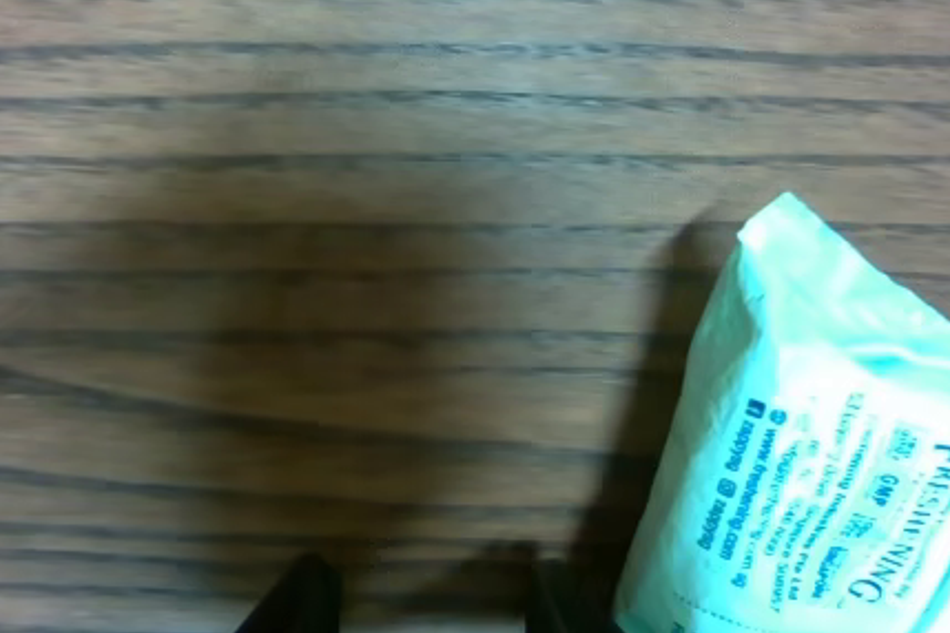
The distance from the fingertips to the teal packet is 2.1 in.
